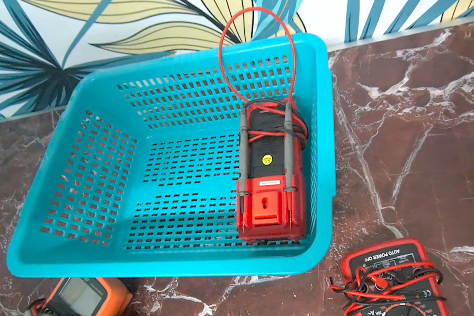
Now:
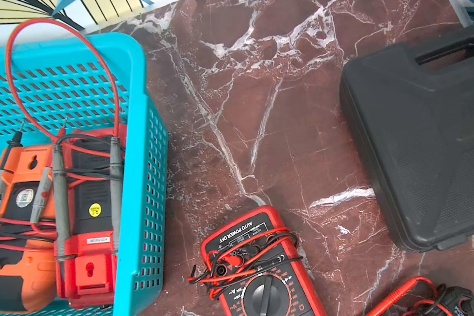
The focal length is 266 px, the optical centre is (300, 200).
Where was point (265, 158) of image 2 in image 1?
[407, 194]
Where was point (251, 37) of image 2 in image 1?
[405, 85]
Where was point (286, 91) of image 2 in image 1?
[435, 137]
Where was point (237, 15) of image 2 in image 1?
[394, 66]
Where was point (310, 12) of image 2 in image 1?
[467, 71]
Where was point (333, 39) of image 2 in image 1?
out of view
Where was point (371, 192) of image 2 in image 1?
out of view
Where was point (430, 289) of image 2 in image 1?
out of view
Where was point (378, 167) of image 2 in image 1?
out of view
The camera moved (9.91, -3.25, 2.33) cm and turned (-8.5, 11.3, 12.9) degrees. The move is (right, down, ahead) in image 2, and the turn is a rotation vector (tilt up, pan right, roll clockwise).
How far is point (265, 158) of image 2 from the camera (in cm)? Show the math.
Same point in image 1: (407, 194)
Lens distortion: small
Without the rotation = (407, 194) rotated by (8.5, -11.3, -12.9) degrees = (343, 138)
Disparity in x = 343 − 265 = 78 px
Pixels from centre = 343 − 300 = 43 px
Depth = (focal length × move right − pixels from centre × move ahead) ÷ disparity = (266 × 9.91 − 43 × 2.33) ÷ 78 = (2636.06 − 100.19) ÷ 78 = 2535.87 ÷ 78 = 32.5 cm
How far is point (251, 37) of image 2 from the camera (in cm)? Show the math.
Same point in image 1: (405, 85)
Lens distortion: small, but non-square pixels can throw off triangulation
Estimated depth ≈ 35.5 cm
